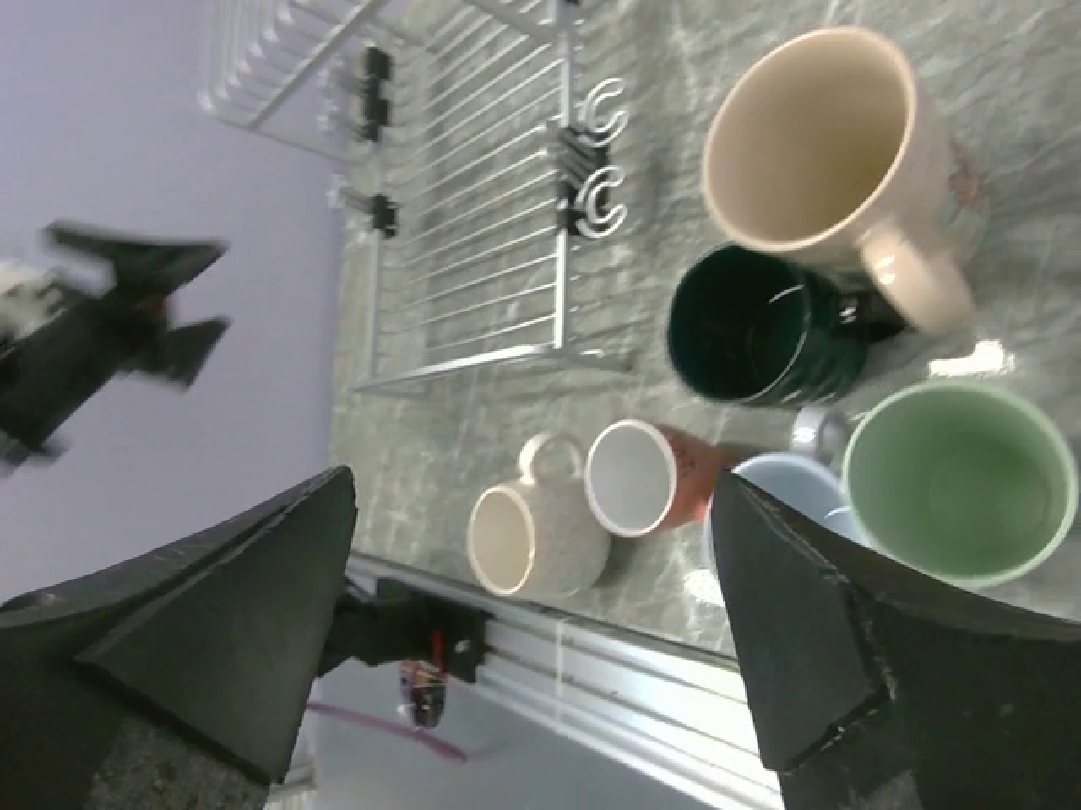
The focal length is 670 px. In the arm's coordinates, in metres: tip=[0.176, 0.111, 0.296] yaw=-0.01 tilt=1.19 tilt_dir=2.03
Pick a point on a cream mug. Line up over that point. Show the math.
Cream mug: pixel (534, 547)
Where the gripper would land: (947, 477)
Offset right in the picture: about -0.238 m
Offset up in the picture: about -0.049 m
Picture right, in the arm's axes = (cos(yaw), sin(yaw)) = (cos(-0.01), sin(-0.01)) = (1.000, -0.010)
Picture up, in the arm's axes = (-sin(yaw), cos(yaw)) = (0.010, 1.000)
Move = offset right * picture right + offset up * picture up = -0.238 * (1.000, -0.010) + (-0.049) * (0.010, 1.000) = (-0.238, -0.047) m
Target = tip + move = (0.176, 0.111) + (-0.238, -0.047) = (-0.062, 0.064) m
Length of the move = sqrt((-0.238)^2 + (-0.047)^2) = 0.243 m
Already lined up (within 0.02 m)? 0.243 >= 0.02, so no
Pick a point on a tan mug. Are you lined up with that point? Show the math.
Tan mug: pixel (835, 169)
Where the gripper would land: (947, 477)
Offset right in the picture: about -0.029 m
Offset up in the picture: about 0.153 m
Picture right, in the arm's axes = (cos(yaw), sin(yaw)) = (cos(-0.01), sin(-0.01)) = (1.000, -0.010)
Picture up, in the arm's axes = (-sin(yaw), cos(yaw)) = (0.010, 1.000)
Move = offset right * picture right + offset up * picture up = -0.029 * (1.000, -0.010) + 0.153 * (0.010, 1.000) = (-0.027, 0.153) m
Target = tip + move = (0.176, 0.111) + (-0.027, 0.153) = (0.149, 0.264) m
Length of the move = sqrt((-0.027)^2 + 0.153^2) = 0.155 m
Lined up (within 0.02 m)? 0.155 >= 0.02, so no
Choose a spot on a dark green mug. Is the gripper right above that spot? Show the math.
Dark green mug: pixel (764, 333)
Where the gripper would land: (947, 477)
Offset right in the picture: about -0.107 m
Offset up in the picture: about 0.090 m
Picture right, in the arm's axes = (cos(yaw), sin(yaw)) = (cos(-0.01), sin(-0.01)) = (1.000, -0.010)
Picture up, in the arm's axes = (-sin(yaw), cos(yaw)) = (0.010, 1.000)
Move = offset right * picture right + offset up * picture up = -0.107 * (1.000, -0.010) + 0.090 * (0.010, 1.000) = (-0.106, 0.091) m
Target = tip + move = (0.176, 0.111) + (-0.106, 0.091) = (0.070, 0.202) m
Length of the move = sqrt((-0.106)^2 + 0.091^2) = 0.140 m
Lined up (within 0.02 m)? 0.140 >= 0.02, so no
